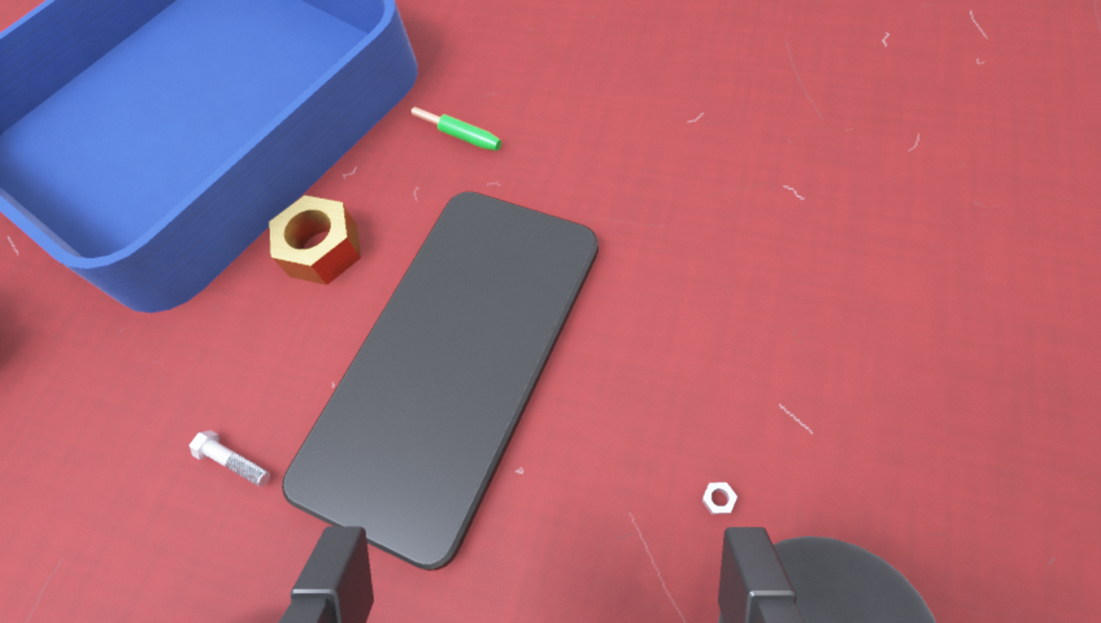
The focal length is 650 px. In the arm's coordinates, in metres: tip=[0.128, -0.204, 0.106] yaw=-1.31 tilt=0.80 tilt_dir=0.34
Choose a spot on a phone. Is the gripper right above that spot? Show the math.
Phone: pixel (443, 379)
Spot straight below the gripper: (574, 594)
Gap right in the image ≈ -0.047 m
Gap up in the image ≈ 0.075 m
Image right, in the arm's axes = (cos(yaw), sin(yaw)) = (cos(-1.31), sin(-1.31)) = (0.258, -0.966)
Image up, in the arm's axes = (-sin(yaw), cos(yaw)) = (0.966, 0.258)
Move = gap right * image right + gap up * image up = -0.047 * (0.258, -0.966) + 0.075 * (0.966, 0.258) = (0.060, 0.065) m
Target = tip + move = (0.128, -0.204) + (0.060, 0.065) = (0.188, -0.139) m
Distance to move = sqrt(0.060^2 + 0.065^2) = 0.088 m
Lined up (within 0.02 m)? 0.088 >= 0.02, so no
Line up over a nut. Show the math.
Nut: pixel (726, 492)
Spot straight below the gripper: (574, 594)
Gap right in the image ≈ 0.053 m
Gap up in the image ≈ 0.031 m
Image right, in the arm's axes = (cos(yaw), sin(yaw)) = (cos(-1.31), sin(-1.31)) = (0.258, -0.966)
Image up, in the arm's axes = (-sin(yaw), cos(yaw)) = (0.966, 0.258)
Move = gap right * image right + gap up * image up = 0.053 * (0.258, -0.966) + 0.031 * (0.966, 0.258) = (0.044, -0.043) m
Target = tip + move = (0.128, -0.204) + (0.044, -0.043) = (0.172, -0.247) m
Distance to move = sqrt(0.044^2 + (-0.043)^2) = 0.062 m
Lined up before moving (within 0.02 m)? 0.062 >= 0.02, so no
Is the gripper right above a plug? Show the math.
Plug: pixel (461, 130)
Spot straight below the gripper: (574, 594)
Gap right in the image ≈ -0.048 m
Gap up in the image ≈ 0.199 m
Image right, in the arm's axes = (cos(yaw), sin(yaw)) = (cos(-1.31), sin(-1.31)) = (0.258, -0.966)
Image up, in the arm's axes = (-sin(yaw), cos(yaw)) = (0.966, 0.258)
Move = gap right * image right + gap up * image up = -0.048 * (0.258, -0.966) + 0.199 * (0.966, 0.258) = (0.180, 0.098) m
Target = tip + move = (0.128, -0.204) + (0.180, 0.098) = (0.308, -0.106) m
Distance to move = sqrt(0.180^2 + 0.098^2) = 0.205 m
Lined up (within 0.02 m)? 0.205 >= 0.02, so no
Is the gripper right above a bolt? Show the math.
Bolt: pixel (227, 457)
Spot straight below the gripper: (574, 594)
Gap right in the image ≈ -0.127 m
Gap up in the image ≈ 0.047 m
Image right, in the arm's axes = (cos(yaw), sin(yaw)) = (cos(-1.31), sin(-1.31)) = (0.258, -0.966)
Image up, in the arm's axes = (-sin(yaw), cos(yaw)) = (0.966, 0.258)
Move = gap right * image right + gap up * image up = -0.127 * (0.258, -0.966) + 0.047 * (0.966, 0.258) = (0.013, 0.135) m
Target = tip + move = (0.128, -0.204) + (0.013, 0.135) = (0.141, -0.069) m
Distance to move = sqrt(0.013^2 + 0.135^2) = 0.136 m
Lined up (within 0.02 m)? 0.136 >= 0.02, so no
